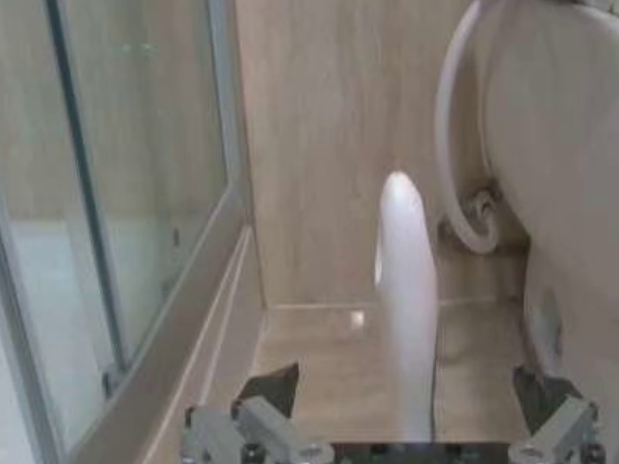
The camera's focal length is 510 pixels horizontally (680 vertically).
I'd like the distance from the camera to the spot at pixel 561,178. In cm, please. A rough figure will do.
44 centimeters

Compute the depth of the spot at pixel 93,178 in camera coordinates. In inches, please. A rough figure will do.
16 inches

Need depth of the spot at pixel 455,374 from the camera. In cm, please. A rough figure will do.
74 centimeters

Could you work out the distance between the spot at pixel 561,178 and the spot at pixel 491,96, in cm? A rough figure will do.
16 centimeters

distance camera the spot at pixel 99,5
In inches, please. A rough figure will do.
17 inches

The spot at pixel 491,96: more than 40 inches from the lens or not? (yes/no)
no

